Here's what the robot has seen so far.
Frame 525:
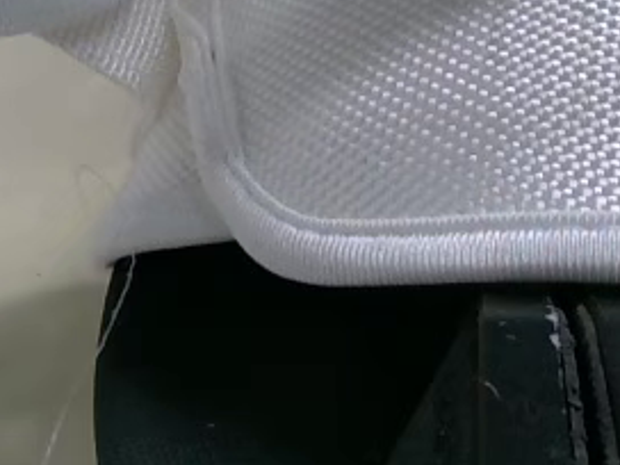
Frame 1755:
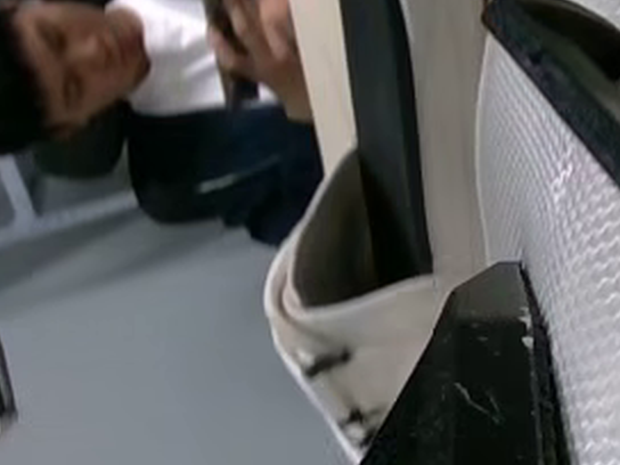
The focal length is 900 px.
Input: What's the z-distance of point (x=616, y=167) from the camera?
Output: 5.8 centimetres.
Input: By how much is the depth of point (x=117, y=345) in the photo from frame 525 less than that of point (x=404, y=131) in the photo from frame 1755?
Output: 11.2 centimetres.
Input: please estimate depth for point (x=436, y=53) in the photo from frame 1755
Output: 22.7 centimetres.
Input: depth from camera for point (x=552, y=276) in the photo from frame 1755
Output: 7.5 centimetres.
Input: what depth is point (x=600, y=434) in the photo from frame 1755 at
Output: 6.2 centimetres.
